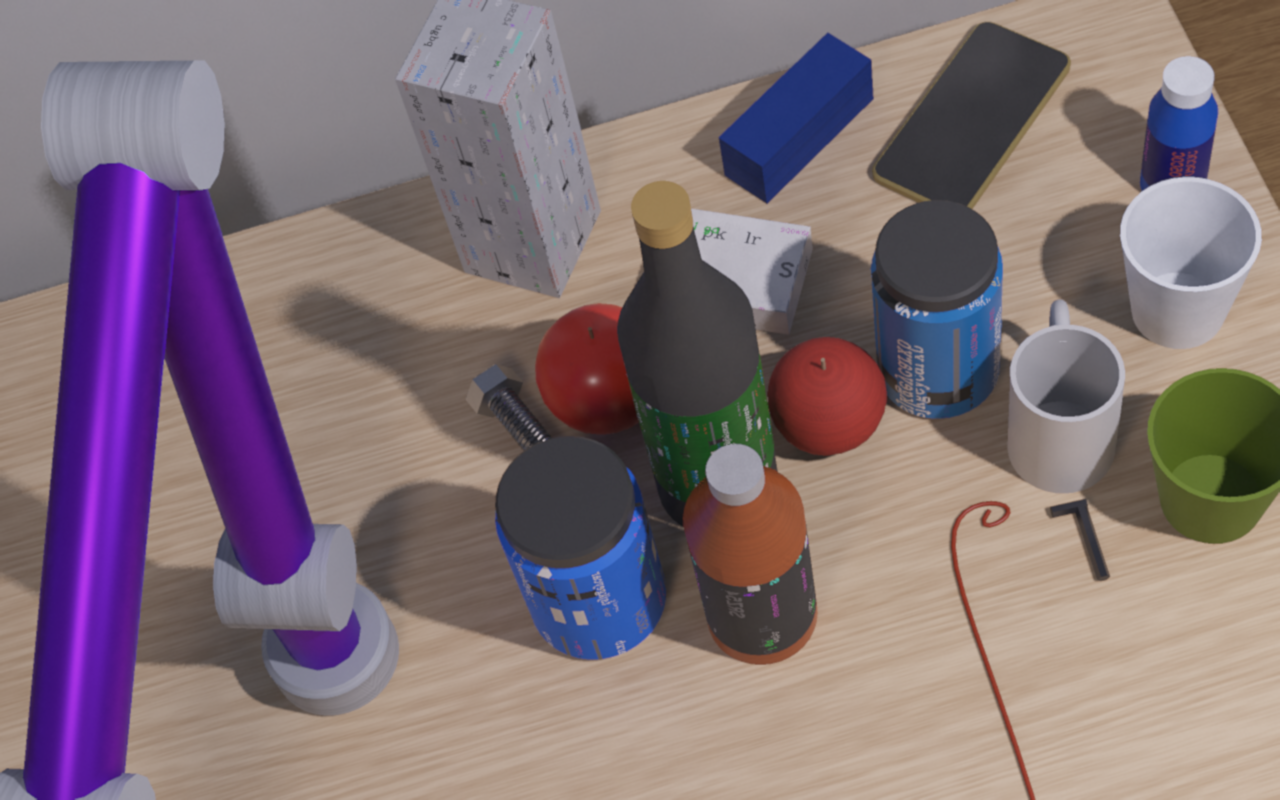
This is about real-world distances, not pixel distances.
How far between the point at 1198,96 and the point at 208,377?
627mm

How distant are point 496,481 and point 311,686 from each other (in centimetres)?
18.2

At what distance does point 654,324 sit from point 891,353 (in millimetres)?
208

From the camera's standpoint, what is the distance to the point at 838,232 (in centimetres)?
142.9

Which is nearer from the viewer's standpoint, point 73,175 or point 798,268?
point 73,175

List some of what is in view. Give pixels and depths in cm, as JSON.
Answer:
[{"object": "hex key", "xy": [1086, 532], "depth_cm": 129.1}]

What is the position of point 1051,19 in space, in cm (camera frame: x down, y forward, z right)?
(-26.3, 149.4, 28.5)

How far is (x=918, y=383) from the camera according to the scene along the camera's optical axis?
131.1 cm

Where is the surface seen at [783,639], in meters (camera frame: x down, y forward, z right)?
(0.139, 1.258, 0.084)

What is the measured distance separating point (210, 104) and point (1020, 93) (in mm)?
649

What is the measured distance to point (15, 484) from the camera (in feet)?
4.635

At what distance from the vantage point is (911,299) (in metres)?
1.237

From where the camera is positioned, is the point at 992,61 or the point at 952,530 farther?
the point at 992,61

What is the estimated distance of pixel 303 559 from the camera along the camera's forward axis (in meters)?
1.188

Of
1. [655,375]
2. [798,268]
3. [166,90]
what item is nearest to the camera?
[166,90]

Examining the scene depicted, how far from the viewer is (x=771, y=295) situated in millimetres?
1378

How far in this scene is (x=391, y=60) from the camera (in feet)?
5.890

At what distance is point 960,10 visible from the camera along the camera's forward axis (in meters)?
1.938
